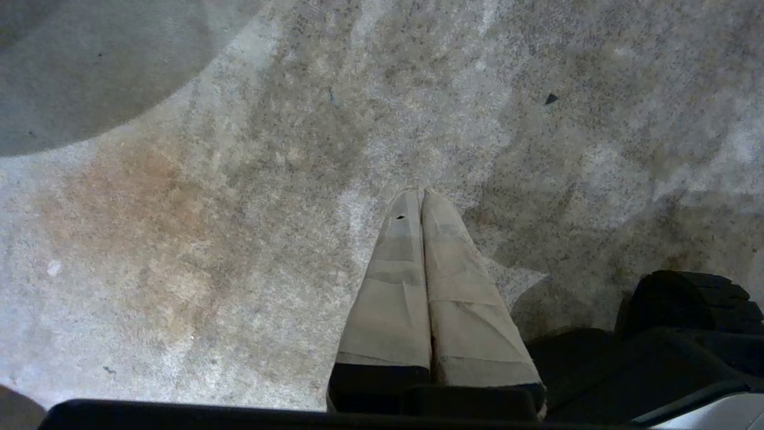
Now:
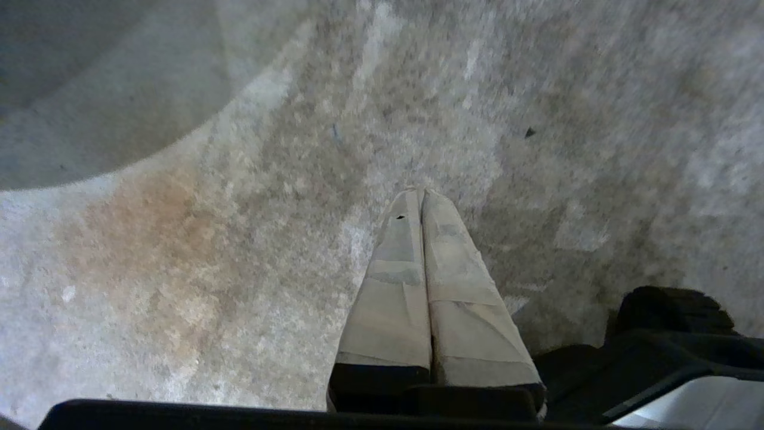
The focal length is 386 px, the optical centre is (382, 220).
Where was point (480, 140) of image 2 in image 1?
[494, 107]
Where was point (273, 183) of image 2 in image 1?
[263, 153]
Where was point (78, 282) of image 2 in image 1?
[63, 257]
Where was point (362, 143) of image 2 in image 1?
[362, 109]
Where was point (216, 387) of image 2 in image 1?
[213, 361]
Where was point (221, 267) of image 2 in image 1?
[212, 243]
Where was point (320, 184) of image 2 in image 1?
[316, 154]
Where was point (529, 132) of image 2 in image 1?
[550, 98]
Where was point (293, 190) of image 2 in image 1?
[286, 161]
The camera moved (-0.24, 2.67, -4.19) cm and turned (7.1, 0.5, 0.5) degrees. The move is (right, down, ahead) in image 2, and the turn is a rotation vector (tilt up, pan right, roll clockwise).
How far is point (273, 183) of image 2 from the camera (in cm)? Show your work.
Same point in image 1: (263, 153)
Lens distortion: small
Corrected for the turn = (263, 153) rotated by (-7.1, -0.5, -0.5) degrees = (261, 202)
Disparity in y = 202 - 183 = 19 px
Pixels from centre = 202 - 220 = -18 px
Depth = (focal length * move down - pixels from centre * move ahead) / disparity = (386 * 2.67 - (-18) * (-4.19)) / 19 = (1030.62 - 75.42) / 19 = 955.2 / 19 = 50.3 cm
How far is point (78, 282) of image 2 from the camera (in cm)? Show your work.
Same point in image 1: (63, 257)
Lens distortion: small
Corrected for the turn = (63, 257) rotated by (-7.1, -0.5, -0.5) degrees = (51, 309)
Disparity in x = 51 - 78 = -27 px
Pixels from centre = 51 - 382 = -331 px
Depth = (focal length * move right - pixels from centre * move ahead) / disparity = (386 * (-0.24) - (-331) * (-4.19)) / (-27) = (-92.64 - 1386.89) / (-27) = -1479.53 / (-27) = 54.8 cm
